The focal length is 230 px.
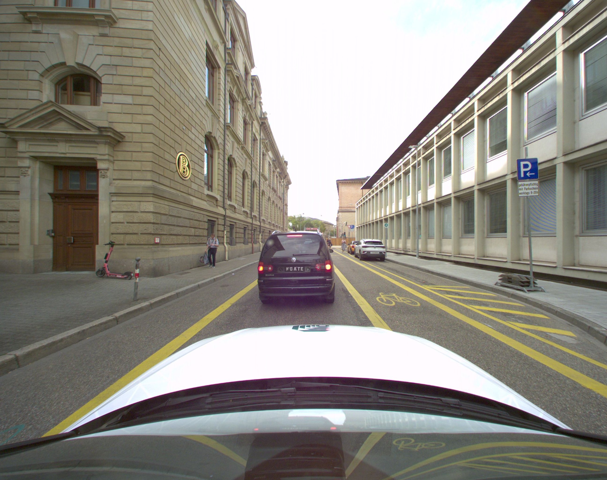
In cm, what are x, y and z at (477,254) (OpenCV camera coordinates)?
(864, 78, 1154)

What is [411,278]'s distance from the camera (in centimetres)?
923

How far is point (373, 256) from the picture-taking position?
16463 mm

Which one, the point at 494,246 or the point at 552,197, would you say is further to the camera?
the point at 494,246

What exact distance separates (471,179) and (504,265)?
5.04 m

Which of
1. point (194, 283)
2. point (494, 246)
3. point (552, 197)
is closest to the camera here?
point (194, 283)

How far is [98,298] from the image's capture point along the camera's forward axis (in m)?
5.43

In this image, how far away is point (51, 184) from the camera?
8.43 meters

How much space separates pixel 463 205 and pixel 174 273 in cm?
1538

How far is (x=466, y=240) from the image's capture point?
42.1ft

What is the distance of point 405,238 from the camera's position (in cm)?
2122

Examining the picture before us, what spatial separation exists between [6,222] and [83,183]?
2.60 m

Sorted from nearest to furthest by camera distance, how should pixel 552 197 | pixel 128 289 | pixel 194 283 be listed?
pixel 128 289
pixel 194 283
pixel 552 197

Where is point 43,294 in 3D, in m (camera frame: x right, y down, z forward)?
(-6.39, 1.33, 5.50)

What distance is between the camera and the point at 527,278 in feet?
26.5

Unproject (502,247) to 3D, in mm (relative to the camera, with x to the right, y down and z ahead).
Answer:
(8910, 411, 10406)

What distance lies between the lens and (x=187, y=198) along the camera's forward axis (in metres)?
10.6

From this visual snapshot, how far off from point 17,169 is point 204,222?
21.5 feet

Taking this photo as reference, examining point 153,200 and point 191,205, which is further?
point 191,205

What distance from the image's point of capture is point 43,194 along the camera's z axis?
322 inches

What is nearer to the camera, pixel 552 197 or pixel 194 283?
pixel 194 283

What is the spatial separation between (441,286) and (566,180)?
18.0 feet

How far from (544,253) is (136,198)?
15.2 metres
